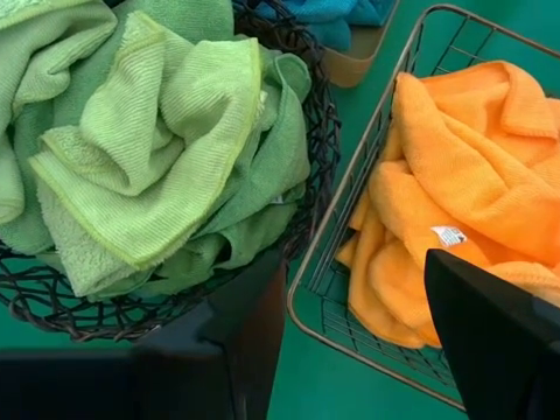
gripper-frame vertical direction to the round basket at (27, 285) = down
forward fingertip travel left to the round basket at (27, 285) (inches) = 6.2
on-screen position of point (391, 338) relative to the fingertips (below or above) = below
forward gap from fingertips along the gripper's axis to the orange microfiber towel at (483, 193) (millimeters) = 181
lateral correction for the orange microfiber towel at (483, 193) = right
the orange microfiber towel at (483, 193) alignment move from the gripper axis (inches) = right by 4.6, down by 1.4
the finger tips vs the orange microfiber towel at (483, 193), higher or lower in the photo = lower
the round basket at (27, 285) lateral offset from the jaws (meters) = left by 0.236
